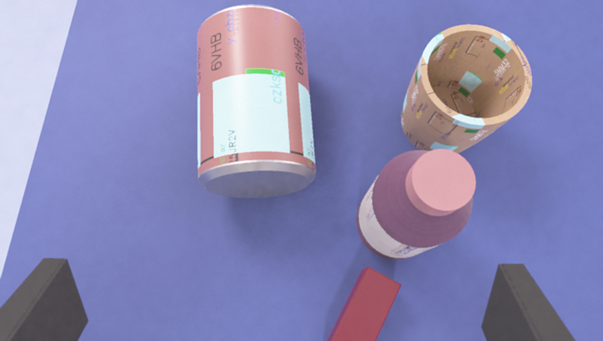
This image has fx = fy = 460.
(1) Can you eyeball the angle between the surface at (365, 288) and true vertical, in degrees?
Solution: 90
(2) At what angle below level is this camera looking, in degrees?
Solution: 73
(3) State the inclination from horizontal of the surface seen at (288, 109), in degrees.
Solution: 37
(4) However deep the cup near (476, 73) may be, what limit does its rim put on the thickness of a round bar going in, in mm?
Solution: 59
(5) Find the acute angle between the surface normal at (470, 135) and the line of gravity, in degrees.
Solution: 88
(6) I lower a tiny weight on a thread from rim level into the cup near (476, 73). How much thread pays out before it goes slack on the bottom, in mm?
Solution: 67
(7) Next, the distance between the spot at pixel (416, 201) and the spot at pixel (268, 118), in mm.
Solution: 98
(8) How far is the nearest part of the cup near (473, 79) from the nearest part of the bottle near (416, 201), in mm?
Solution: 26
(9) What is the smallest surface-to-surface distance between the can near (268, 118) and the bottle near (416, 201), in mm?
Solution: 34
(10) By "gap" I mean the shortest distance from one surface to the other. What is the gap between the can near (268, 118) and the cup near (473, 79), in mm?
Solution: 66
